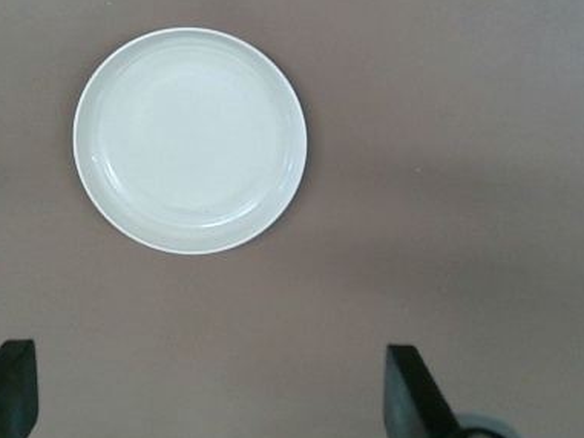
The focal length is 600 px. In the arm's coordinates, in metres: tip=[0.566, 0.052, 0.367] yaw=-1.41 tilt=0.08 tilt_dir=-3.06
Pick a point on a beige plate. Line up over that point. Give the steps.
Beige plate: pixel (192, 141)
Going straight down, the gripper lands at: (241, 129)
Gap right in the image ≈ -0.043 m
Gap up in the image ≈ -0.011 m
Image right, in the arm's axes = (cos(yaw), sin(yaw)) = (cos(-1.41), sin(-1.41)) = (0.160, -0.987)
Image up, in the arm's axes = (-sin(yaw), cos(yaw)) = (0.987, 0.160)
Move = gap right * image right + gap up * image up = -0.043 * (0.160, -0.987) + (-0.011) * (0.987, 0.160) = (-0.018, 0.041) m
Goal = tip + move = (0.566, 0.052) + (-0.018, 0.041) = (0.548, 0.093) m
Distance to move = sqrt((-0.018)^2 + 0.041^2) = 0.045 m
Lined up before moving (within 0.02 m)? 0.045 >= 0.02, so no
